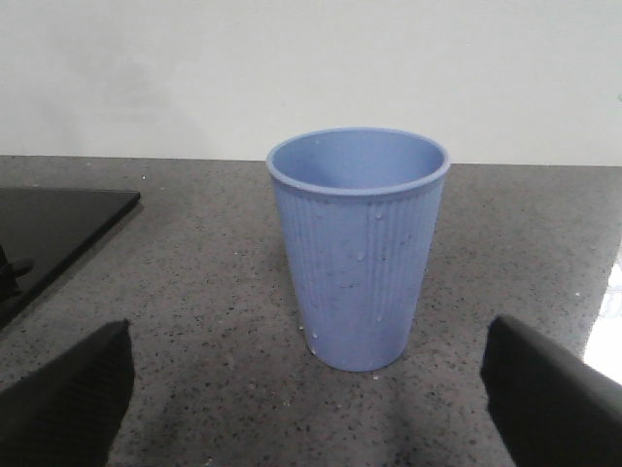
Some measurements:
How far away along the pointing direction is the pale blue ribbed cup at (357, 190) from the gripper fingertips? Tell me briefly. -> 7.4 cm along the approach axis.
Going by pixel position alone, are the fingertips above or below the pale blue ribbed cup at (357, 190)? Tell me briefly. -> In the frame, the fingertips are below the pale blue ribbed cup at (357, 190).
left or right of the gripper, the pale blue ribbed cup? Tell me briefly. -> For the pale blue ribbed cup, it's right.
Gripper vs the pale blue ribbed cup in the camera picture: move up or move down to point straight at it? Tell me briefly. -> The gripper should go up.
